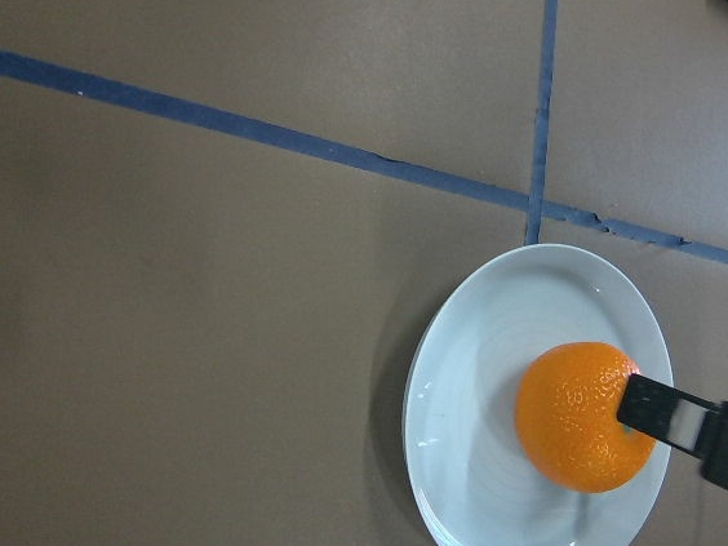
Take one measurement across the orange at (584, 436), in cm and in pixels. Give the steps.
True span ~ 7.4 cm
Opposite edges: (565, 345), (596, 490)
Span in pixels = sqrt((596 - 565)**2 + (490 - 345)**2) = 148 px
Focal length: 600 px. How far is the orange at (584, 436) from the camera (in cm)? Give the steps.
Distance from the camera = focal length * true span / span in pixels = 600 * 7.4 / 148 = 30.0 cm
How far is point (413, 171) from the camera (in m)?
0.314
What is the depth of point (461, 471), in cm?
31.7
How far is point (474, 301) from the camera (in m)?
0.317
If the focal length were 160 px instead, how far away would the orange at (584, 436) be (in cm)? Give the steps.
Distance from the camera = focal length * true span / span in pixels = 160 * 7.4 / 148 = 8.0 cm
